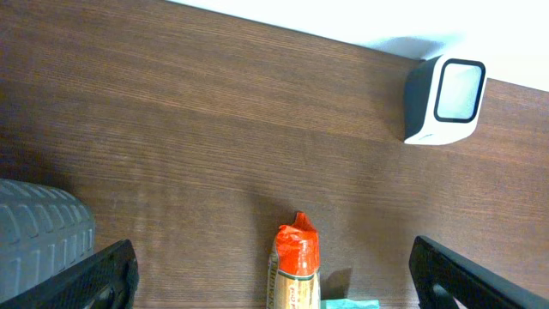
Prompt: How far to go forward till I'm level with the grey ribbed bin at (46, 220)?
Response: Approximately 112mm.

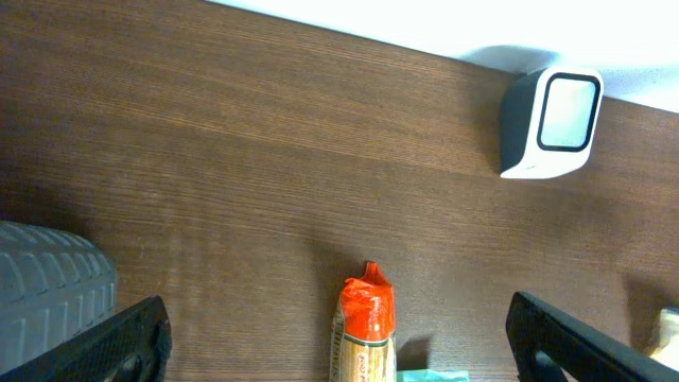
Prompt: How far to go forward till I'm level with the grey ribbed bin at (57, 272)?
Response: Approximately 112mm.

